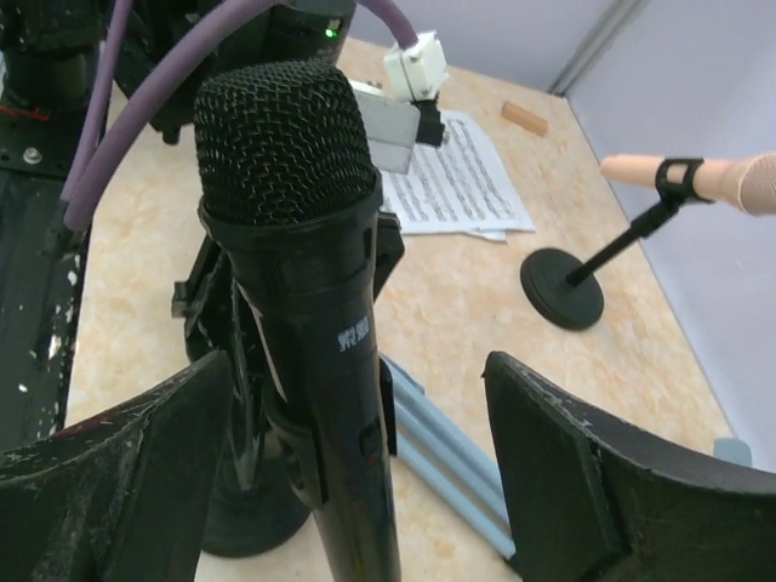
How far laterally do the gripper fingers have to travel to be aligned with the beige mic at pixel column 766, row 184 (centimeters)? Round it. About 31 centimeters to the right.
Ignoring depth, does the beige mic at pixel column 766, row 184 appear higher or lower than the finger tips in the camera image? In the camera image, the beige mic at pixel column 766, row 184 appears higher than the finger tips.
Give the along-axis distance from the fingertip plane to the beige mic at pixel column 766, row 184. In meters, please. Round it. 0.24 meters more.
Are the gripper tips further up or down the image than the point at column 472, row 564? The gripper tips are further up in the image.
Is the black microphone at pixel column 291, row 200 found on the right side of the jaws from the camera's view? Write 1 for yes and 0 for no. 0
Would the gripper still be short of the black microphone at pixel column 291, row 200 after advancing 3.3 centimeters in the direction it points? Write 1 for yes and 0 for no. 0
